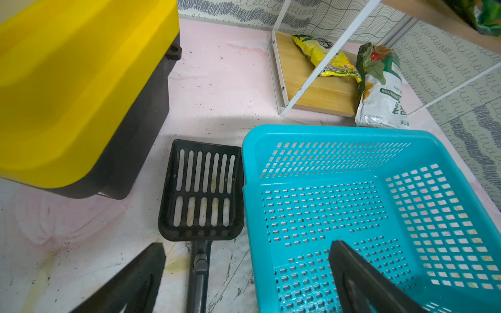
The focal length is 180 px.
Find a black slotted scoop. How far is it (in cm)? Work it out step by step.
Pixel: (201, 216)
Endpoints: (158, 223), (239, 233)
Apparent size = sqrt((239 - 158)^2 + (233 - 223)^2) = 82 px
True size ≈ 9.7 cm
Distance = focal length * true size / apparent size = 180 * 9.7 / 82 = 21.3 cm
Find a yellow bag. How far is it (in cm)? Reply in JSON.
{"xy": [315, 47], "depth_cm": 36.5}
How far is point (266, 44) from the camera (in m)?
0.43
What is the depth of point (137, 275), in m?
0.07
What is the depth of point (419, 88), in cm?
62.8
